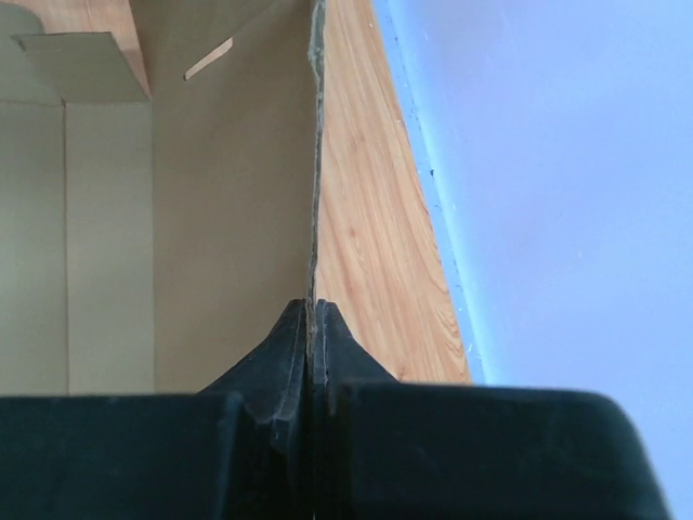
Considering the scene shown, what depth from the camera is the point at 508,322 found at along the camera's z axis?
50.4cm

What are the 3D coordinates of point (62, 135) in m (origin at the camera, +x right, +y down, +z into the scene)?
(-0.193, -0.084, 0.299)

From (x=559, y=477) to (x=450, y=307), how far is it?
1.580 feet

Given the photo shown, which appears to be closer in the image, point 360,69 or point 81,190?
point 81,190

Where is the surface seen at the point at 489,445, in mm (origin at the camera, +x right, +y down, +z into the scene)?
(10, 13, 33)

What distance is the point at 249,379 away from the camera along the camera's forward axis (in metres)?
0.083

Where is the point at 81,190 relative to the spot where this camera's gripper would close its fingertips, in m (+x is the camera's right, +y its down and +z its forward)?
(-0.165, -0.066, 0.158)

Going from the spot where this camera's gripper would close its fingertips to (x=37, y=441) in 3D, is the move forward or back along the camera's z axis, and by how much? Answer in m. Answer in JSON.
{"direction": "back", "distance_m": 0.118}

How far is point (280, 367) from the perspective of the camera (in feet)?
0.294

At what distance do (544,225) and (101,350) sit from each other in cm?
38.2

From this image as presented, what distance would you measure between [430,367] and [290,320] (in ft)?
1.271

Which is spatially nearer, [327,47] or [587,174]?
[587,174]

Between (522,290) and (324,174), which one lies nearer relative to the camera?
(324,174)

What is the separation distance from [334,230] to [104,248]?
0.632 ft

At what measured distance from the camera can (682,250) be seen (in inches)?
13.92

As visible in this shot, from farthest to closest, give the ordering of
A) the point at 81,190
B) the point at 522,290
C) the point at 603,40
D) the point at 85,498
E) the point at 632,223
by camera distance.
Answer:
the point at 522,290, the point at 632,223, the point at 603,40, the point at 81,190, the point at 85,498

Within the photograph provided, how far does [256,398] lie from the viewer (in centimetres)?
7.4

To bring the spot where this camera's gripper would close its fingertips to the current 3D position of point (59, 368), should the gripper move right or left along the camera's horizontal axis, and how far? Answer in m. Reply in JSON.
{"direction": "left", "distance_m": 0.176}

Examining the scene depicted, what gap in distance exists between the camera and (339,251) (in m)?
0.426

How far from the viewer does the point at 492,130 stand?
0.443m

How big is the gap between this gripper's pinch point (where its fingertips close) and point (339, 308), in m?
0.278

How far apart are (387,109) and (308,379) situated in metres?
0.413

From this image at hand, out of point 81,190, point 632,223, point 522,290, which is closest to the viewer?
point 81,190

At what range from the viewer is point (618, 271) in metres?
0.395

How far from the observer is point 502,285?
0.492 m

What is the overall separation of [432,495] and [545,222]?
441 mm

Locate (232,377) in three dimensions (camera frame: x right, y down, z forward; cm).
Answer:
(-2.1, 2.2, 8.6)
